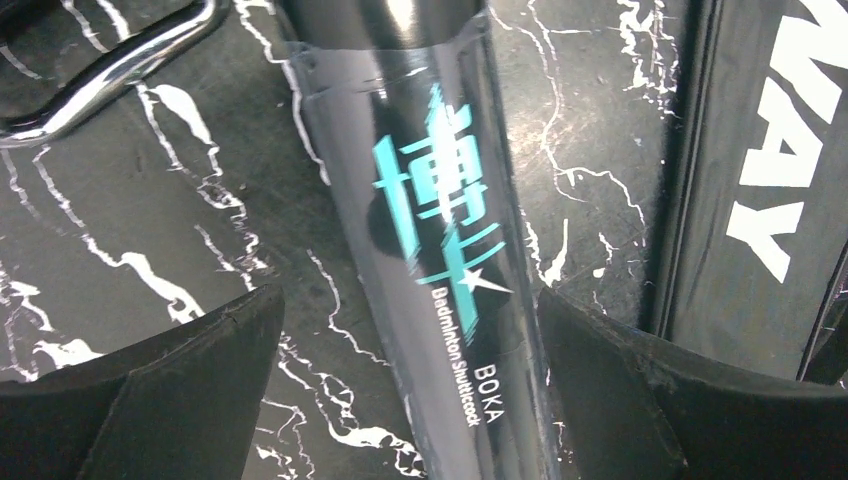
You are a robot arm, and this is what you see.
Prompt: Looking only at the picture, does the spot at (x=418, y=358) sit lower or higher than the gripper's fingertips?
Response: The spot at (x=418, y=358) is lower in the picture.

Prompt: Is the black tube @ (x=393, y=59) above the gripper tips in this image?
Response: Yes.

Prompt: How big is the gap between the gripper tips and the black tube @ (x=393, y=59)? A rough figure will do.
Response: Measured at the fingertips, my distance to the black tube @ (x=393, y=59) is 0.08 metres.

